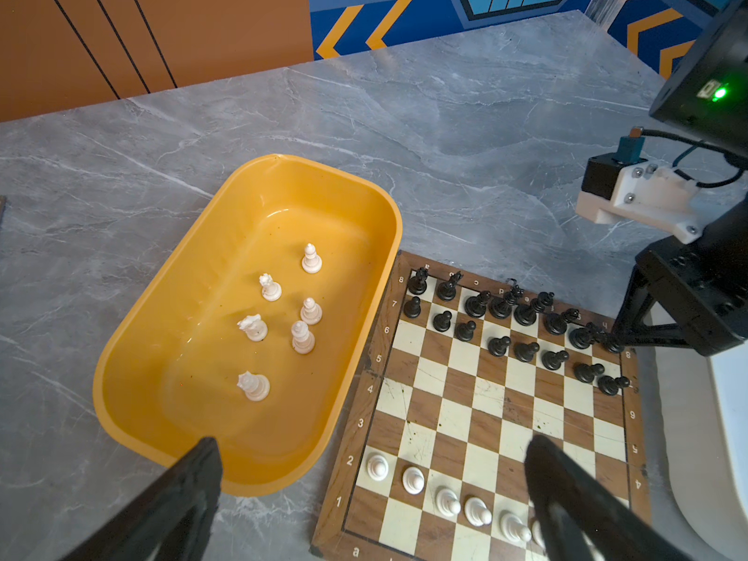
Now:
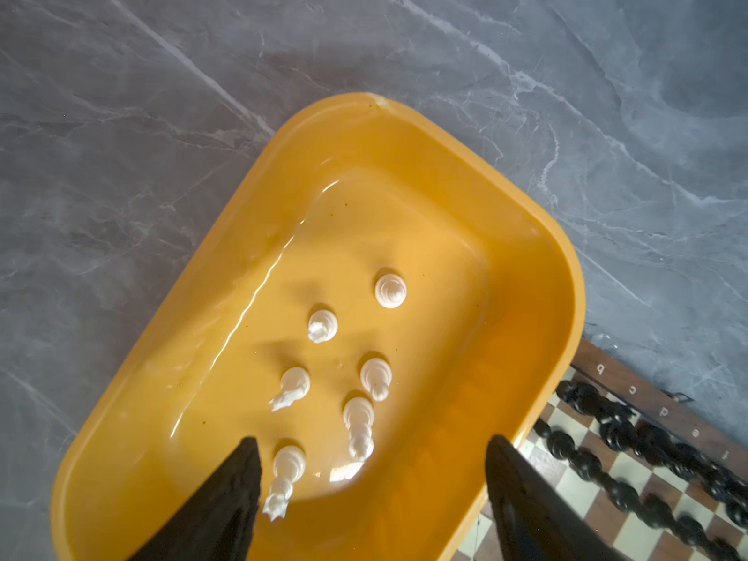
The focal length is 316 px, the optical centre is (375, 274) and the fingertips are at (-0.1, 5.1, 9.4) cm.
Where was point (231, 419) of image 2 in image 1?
[212, 369]
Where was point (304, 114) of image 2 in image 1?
[238, 170]
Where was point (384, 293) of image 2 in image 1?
[308, 265]
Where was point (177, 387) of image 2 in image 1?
[169, 350]
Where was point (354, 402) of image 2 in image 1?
[297, 328]
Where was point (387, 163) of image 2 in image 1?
[296, 197]
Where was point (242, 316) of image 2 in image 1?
[217, 300]
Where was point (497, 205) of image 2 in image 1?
[351, 190]
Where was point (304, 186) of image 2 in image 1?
[248, 215]
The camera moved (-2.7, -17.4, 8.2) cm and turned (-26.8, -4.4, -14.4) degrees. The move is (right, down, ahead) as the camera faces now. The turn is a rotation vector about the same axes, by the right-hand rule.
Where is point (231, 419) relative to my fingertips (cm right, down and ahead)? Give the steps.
Same point in image 1: (212, 369)
Lens distortion: small
With the camera's turn undone = (212, 369) rotated by (26.8, 4.4, 14.4) degrees = (242, 180)
Disparity in y = 180 − 419 = -239 px
Pixels from centre = 180 − 274 = -94 px
Depth = (focal length × move down − pixels from centre × move ahead) ÷ disparity = (316 × (-17.4) − (-94) × 8.2) ÷ (-239) = (-5498.4 − (-770.8)) ÷ (-239) = -4727.6 ÷ (-239) = 19.8 cm
Right of the camera ≈ -9.0 cm
Down from the camera ≈ 8.5 cm
From the fingertips = (right, down, depth) − fingertips = (-9.0, 8.5, 19.8) − (-0.1, 5.1, 9.4) = (-8.9, 3.4, 10.4) cm
Between the fingers? no
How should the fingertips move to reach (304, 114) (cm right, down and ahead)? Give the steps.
Same point in image 1: (238, 170)
Lens distortion: small
With the camera's turn undone = (238, 170) rotated by (26.8, 4.4, 14.4) degrees = (284, -78)
Disparity in y = -78 − 114 = -192 px
Pixels from centre = -78 − 274 = -352 px
Depth = (focal length × move down − pixels from centre × move ahead) ÷ disparity = (316 × (-17.4) − (-352) × 8.2) ÷ (-192) = (-5498.4 − (-2886.4)) ÷ (-192) = -2612 ÷ (-192) = 13.6 cm
Right of the camera ≈ -3.0 cm
Down from the camera ≈ -6.5 cm
From the fingertips = (right, down, depth) − fingertips = (-3.0, -6.5, 13.6) − (-0.1, 5.1, 9.4) = (-2.9, -11.6, 4.2) cm
Between the fingers? no
